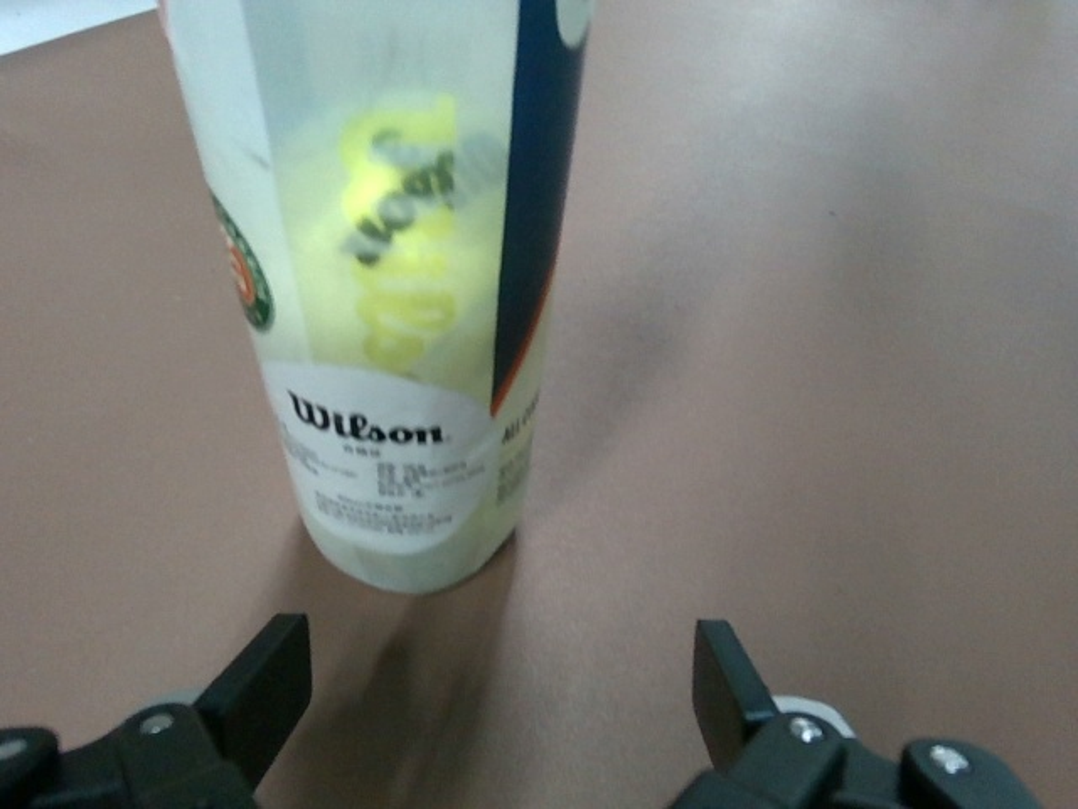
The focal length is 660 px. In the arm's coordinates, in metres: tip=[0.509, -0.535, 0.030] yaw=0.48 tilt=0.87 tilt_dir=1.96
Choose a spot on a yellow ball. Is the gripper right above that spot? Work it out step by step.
Yellow ball: at (405, 236)
Spot straight below the gripper: (498, 707)
Gap right in the image ≈ -0.022 m
Gap up in the image ≈ 0.029 m
Image right, in the arm's axes = (cos(yaw), sin(yaw)) = (cos(0.48), sin(0.48)) = (0.887, 0.462)
Image up, in the arm's axes = (-sin(yaw), cos(yaw)) = (-0.462, 0.887)
Move = gap right · image right + gap up · image up = -0.022 · (0.887, 0.462) + 0.029 · (-0.462, 0.887) = (-0.033, 0.016) m
Target = tip + move = (0.509, -0.535) + (-0.033, 0.016) = (0.476, -0.519) m
Distance to move = √((-0.033)² + 0.016²) = 0.037 m
Lined up (within 0.02 m)? 0.037 ≥ 0.02, so no
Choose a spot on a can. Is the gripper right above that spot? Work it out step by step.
Can: at (396, 285)
Spot straight below the gripper: (498, 707)
Gap right in the image ≈ -0.025 m
Gap up in the image ≈ 0.029 m
Image right, in the arm's axes = (cos(yaw), sin(yaw)) = (cos(0.48), sin(0.48)) = (0.887, 0.462)
Image up, in the arm's axes = (-sin(yaw), cos(yaw)) = (-0.462, 0.887)
Move = gap right · image right + gap up · image up = -0.025 · (0.887, 0.462) + 0.029 · (-0.462, 0.887) = (-0.036, 0.014) m
Target = tip + move = (0.509, -0.535) + (-0.036, 0.014) = (0.473, -0.521) m
Distance to move = √((-0.036)² + 0.014²) = 0.039 m
Lined up (within 0.02 m)? 0.039 ≥ 0.02, so no
